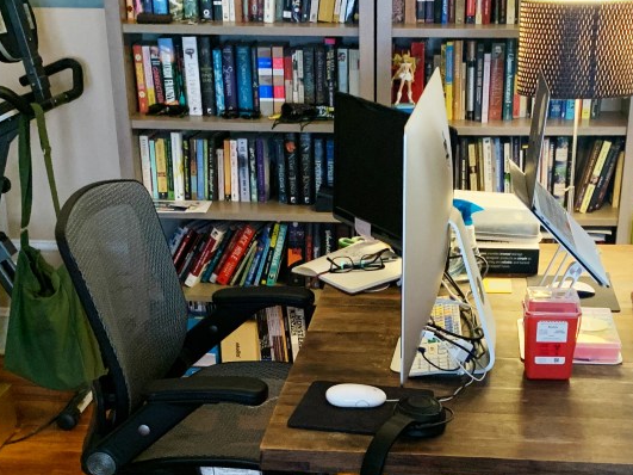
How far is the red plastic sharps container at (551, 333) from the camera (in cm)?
208.0
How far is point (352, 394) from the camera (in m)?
1.987
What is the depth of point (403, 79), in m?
3.571
